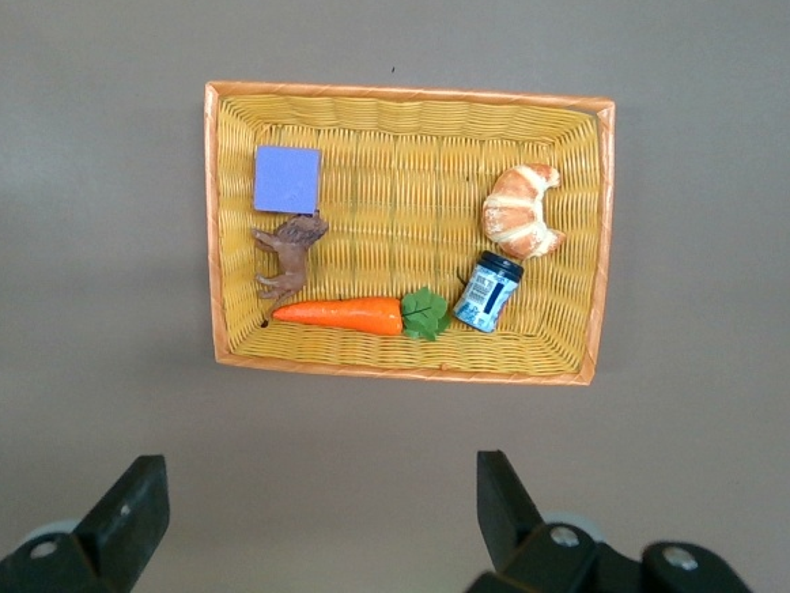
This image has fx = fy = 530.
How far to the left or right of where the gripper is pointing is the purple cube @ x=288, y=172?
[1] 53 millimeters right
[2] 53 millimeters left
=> [2]
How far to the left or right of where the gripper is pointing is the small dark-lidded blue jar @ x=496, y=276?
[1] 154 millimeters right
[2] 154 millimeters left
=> [1]
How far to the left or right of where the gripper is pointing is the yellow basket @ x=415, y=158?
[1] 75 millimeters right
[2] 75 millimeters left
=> [1]
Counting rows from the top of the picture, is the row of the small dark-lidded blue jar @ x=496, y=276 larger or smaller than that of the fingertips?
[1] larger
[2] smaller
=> [2]
